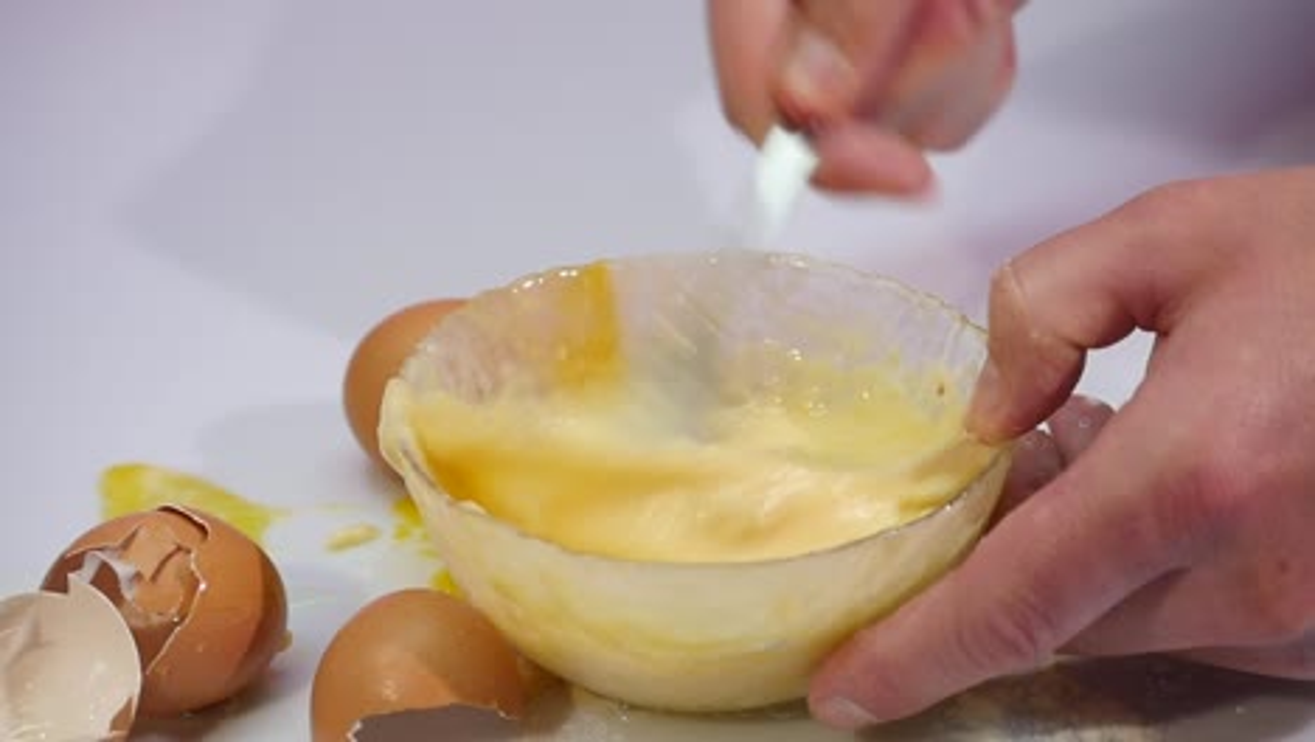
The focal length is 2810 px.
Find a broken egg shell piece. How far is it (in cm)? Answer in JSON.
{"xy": [184, 602], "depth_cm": 59.6}
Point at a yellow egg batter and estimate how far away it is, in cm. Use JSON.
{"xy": [698, 453], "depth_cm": 62.3}
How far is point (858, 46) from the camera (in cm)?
61.9
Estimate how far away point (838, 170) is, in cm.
62.3
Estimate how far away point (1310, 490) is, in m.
0.546
